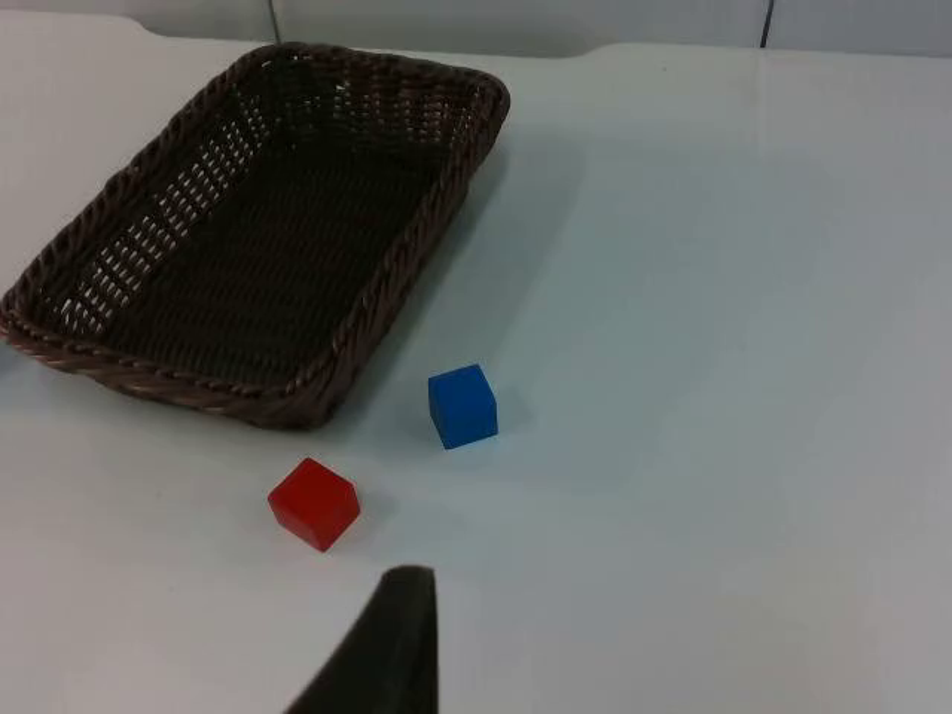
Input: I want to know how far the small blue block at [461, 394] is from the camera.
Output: 46.6 centimetres
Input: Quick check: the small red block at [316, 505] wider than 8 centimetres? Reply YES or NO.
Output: NO
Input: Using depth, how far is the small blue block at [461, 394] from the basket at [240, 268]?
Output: 18.6 centimetres
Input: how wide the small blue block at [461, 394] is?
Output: 3.4 centimetres
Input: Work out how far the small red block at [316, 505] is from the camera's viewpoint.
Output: 43.0 centimetres
